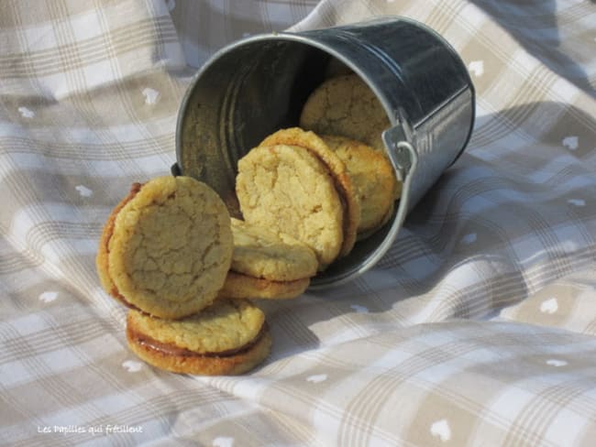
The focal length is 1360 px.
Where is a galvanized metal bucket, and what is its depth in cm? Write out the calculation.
Location: (291, 77)
Opposite edges: (178, 115), (472, 104)
Apparent size = √((472 − 178)² + (115 − 104)²) = 294 px
Actual size ≈ 14.2 cm
Distance = focal length × actual size / apparent size = 1360 × 14.2 / 294 = 65.7 cm
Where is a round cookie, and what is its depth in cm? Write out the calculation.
Location: (202, 340)
Opposite edges: (128, 342), (270, 338)
Apparent size = √((270 − 128)² + (342 − 338)²) = 142 px
Actual size ≈ 5.7 cm
Distance = focal length × actual size / apparent size = 1360 × 5.7 / 142 = 54.6 cm
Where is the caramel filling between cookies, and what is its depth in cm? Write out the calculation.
Location: (187, 352)
Opposite edges: (132, 341), (253, 346)
Apparent size = √((253 − 132)² + (346 − 341)²) = 121 px
Actual size ≈ 4.9 cm
Distance = focal length × actual size / apparent size = 1360 × 4.9 / 121 = 55.1 cm
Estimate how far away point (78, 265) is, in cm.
61.1
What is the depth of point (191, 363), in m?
0.545
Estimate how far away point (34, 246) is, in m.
0.628
